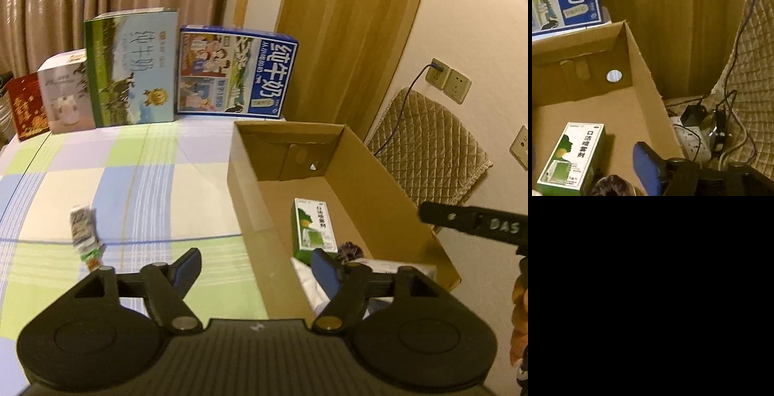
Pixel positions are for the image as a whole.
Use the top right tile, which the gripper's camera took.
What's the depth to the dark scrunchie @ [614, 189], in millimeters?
309
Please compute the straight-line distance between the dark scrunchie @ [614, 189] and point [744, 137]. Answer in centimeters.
57.5
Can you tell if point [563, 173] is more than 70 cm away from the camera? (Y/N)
N
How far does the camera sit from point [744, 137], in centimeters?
78.8
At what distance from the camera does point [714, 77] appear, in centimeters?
104.2
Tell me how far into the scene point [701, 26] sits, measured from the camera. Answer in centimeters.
85.9
